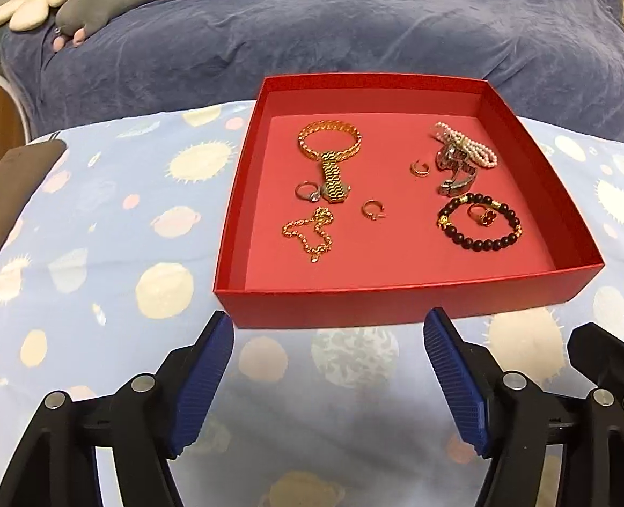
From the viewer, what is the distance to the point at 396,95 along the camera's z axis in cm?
30.9

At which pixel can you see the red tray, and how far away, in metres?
[404,301], 0.170 metres

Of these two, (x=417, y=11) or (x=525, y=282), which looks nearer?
(x=525, y=282)

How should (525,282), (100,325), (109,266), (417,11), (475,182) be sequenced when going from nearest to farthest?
(525,282), (100,325), (109,266), (475,182), (417,11)

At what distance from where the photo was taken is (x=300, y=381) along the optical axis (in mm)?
182

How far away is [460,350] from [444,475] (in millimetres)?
115

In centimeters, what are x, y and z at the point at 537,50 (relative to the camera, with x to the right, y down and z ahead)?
(55.5, -49.7, 56.6)

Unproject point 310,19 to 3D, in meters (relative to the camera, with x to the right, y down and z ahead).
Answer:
(-0.009, -0.519, 0.610)

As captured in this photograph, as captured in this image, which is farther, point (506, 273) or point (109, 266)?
point (109, 266)

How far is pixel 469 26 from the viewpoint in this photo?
580 millimetres

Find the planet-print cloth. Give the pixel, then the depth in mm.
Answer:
(76, 258), 237 mm

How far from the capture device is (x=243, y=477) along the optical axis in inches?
5.88

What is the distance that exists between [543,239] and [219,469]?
11.05 inches

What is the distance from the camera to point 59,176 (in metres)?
0.31

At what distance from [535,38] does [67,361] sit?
3.405 feet

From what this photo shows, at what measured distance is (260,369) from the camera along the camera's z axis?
0.614ft

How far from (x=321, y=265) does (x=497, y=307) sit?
0.398 ft

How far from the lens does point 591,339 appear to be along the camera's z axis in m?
0.08

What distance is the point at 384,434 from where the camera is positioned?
0.16 m
